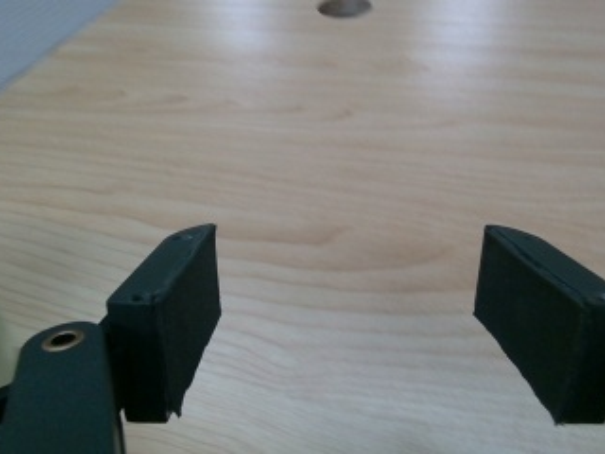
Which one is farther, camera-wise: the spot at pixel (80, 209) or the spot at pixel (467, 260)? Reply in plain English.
The spot at pixel (80, 209) is the farther one.
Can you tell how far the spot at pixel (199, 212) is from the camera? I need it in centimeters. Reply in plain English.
It's 22.0 cm away.
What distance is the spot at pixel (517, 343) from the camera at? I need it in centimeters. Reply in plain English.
About 8.5 cm.
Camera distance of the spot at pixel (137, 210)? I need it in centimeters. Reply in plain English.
22.5 cm, roughly.
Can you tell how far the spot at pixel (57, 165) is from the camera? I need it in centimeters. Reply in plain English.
25.6 cm.
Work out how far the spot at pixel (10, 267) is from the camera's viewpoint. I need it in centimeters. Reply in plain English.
The camera is 20.7 cm from the spot at pixel (10, 267).
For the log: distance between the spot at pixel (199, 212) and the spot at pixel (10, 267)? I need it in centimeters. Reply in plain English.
approx 9.6 cm
